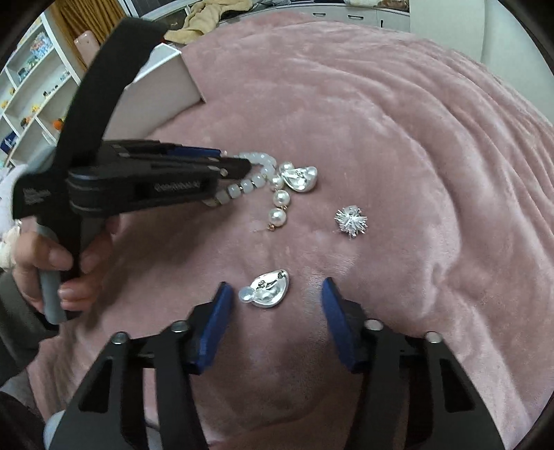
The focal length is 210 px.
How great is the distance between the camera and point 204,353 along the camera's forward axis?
0.217 feet

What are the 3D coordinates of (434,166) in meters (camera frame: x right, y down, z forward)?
(0.122, -0.050, 0.127)

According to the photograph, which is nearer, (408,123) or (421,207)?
(421,207)

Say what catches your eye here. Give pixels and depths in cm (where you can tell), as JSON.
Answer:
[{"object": "bracelet", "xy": [242, 187]}, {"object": "spiky earring", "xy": [350, 221], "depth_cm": 12.2}]

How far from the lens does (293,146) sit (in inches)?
6.43

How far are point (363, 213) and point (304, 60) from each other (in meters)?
0.30

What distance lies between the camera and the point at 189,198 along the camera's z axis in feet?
0.34

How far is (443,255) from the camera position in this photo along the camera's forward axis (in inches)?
3.82

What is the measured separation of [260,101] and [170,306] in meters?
0.23

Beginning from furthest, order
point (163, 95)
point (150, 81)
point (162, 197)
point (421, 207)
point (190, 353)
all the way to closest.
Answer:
point (163, 95)
point (150, 81)
point (421, 207)
point (162, 197)
point (190, 353)

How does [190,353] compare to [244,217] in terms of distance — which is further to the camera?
[244,217]

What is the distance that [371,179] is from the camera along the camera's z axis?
0.13 metres

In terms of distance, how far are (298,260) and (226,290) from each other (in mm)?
44

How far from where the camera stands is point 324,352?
9.5cm

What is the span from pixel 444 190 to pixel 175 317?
205 mm

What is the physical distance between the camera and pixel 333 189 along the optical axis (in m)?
0.14

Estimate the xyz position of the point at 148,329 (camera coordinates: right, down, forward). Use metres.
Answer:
(-0.091, 0.069, 0.118)

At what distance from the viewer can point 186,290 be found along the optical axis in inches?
4.98
